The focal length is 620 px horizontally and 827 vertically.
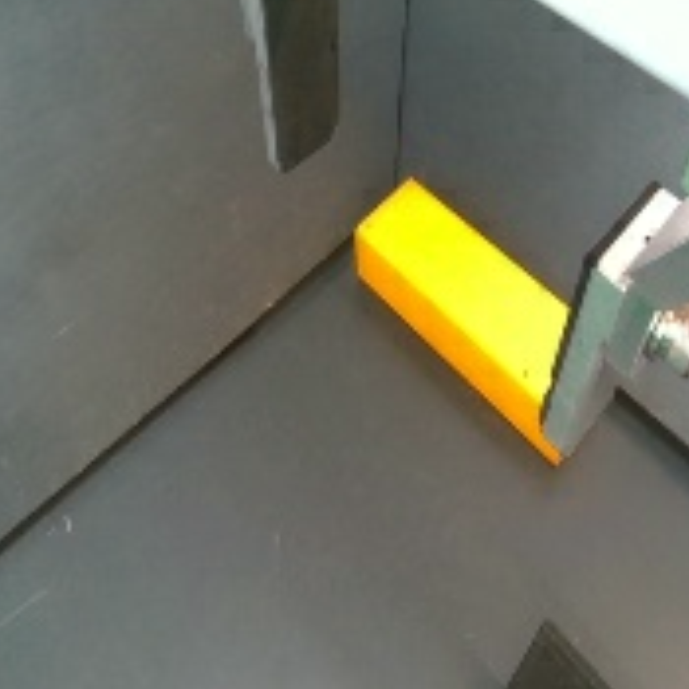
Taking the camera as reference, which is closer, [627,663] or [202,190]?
[627,663]

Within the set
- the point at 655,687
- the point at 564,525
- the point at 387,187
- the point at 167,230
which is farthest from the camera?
the point at 387,187

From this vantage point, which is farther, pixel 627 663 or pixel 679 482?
pixel 679 482

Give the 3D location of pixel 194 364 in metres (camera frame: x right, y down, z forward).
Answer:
(-0.083, 0.008, 0.349)

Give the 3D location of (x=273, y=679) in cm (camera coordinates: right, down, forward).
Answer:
(-3.2, 11.3, 27.4)

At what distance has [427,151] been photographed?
39.9 cm

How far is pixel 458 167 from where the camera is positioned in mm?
386

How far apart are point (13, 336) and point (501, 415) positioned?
9.84 inches

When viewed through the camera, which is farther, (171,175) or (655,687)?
(171,175)

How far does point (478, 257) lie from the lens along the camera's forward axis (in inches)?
13.67

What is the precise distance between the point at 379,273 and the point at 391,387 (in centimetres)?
5.3

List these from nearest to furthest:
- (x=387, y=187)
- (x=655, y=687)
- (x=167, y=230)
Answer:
(x=655, y=687) → (x=167, y=230) → (x=387, y=187)

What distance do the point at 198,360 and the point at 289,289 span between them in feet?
0.208

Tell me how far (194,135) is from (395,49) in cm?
14.3

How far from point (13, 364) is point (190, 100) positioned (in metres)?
0.137

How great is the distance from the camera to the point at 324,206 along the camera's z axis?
38.5 centimetres

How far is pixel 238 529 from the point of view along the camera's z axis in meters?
0.310

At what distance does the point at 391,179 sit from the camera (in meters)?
0.408

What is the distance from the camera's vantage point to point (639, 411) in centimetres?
33.0

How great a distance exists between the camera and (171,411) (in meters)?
0.347

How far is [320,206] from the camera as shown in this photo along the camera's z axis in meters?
0.384

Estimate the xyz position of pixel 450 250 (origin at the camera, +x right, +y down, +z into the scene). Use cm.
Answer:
(6.1, -4.0, 35.1)

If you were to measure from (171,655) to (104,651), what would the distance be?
0.103ft
